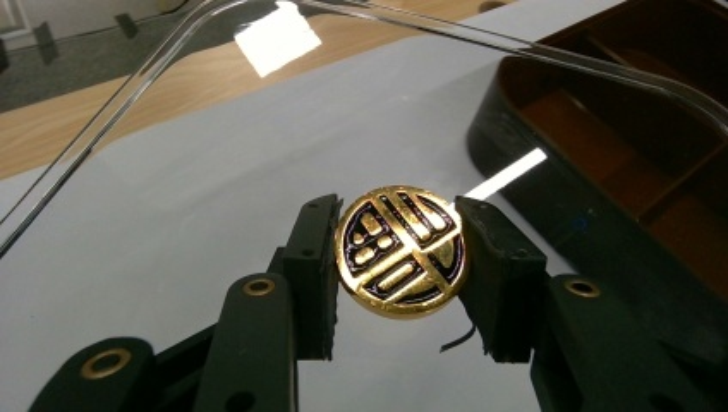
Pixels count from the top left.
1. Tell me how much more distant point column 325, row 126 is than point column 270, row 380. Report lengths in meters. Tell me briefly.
Around 0.238 m, I think.
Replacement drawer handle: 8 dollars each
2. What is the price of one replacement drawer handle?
8 dollars
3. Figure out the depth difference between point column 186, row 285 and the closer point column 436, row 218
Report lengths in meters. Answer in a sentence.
The gap is 0.126 m.
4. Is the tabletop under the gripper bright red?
No, it's light grey.
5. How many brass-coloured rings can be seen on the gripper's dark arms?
There are three brass-coloured rings on the gripper's arms.
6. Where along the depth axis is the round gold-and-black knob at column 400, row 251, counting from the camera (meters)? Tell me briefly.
Depth: 0.090 m.
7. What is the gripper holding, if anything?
It is holding a round, shiny metallic object with a raised pattern between its two jaws.
